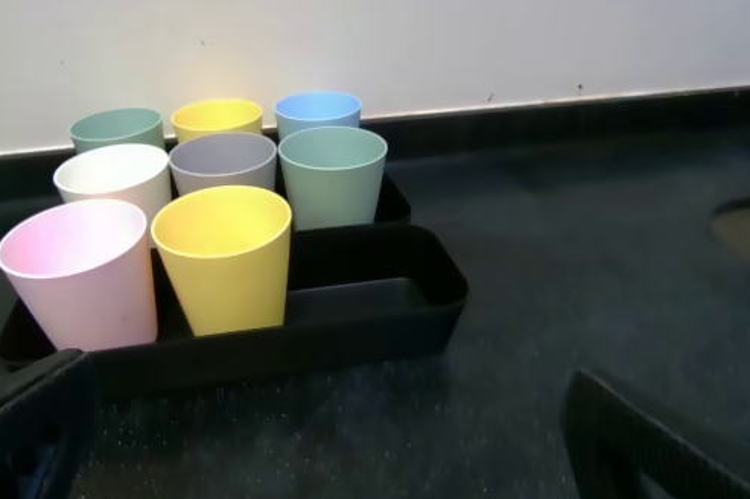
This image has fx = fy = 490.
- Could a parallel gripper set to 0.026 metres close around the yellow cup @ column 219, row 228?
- no
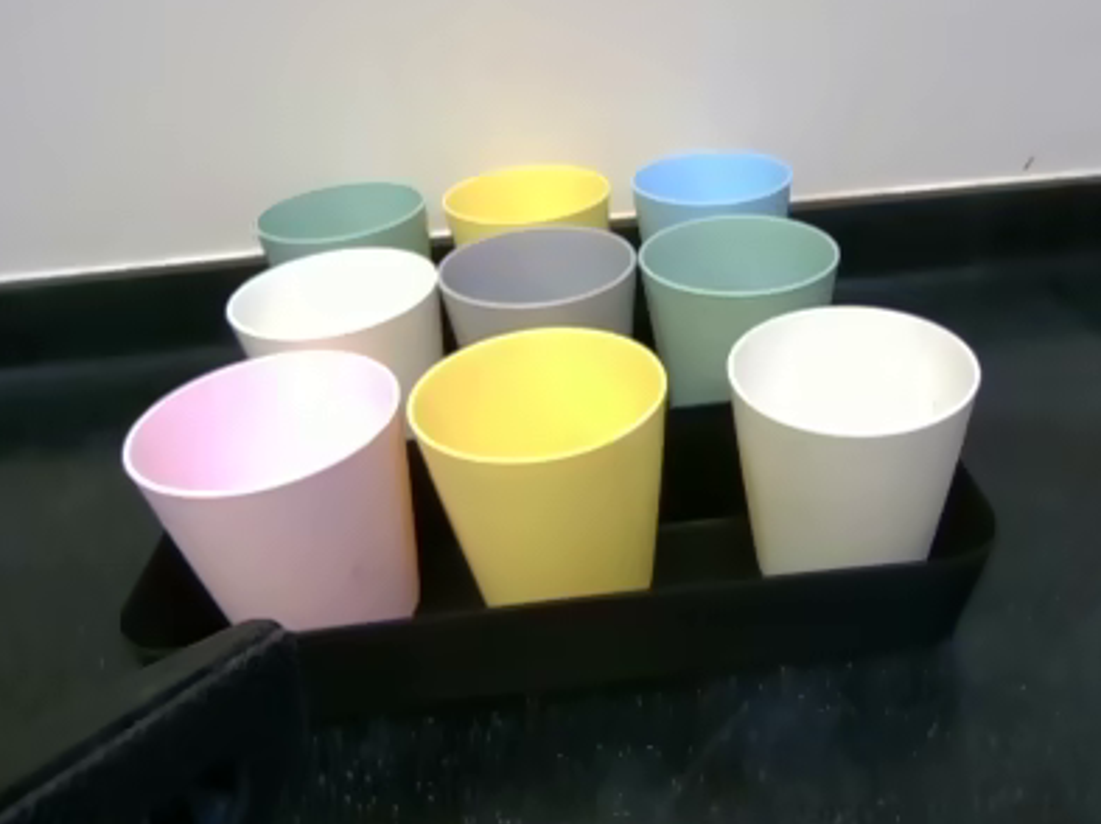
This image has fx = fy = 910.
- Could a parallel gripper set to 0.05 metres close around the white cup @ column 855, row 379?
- no
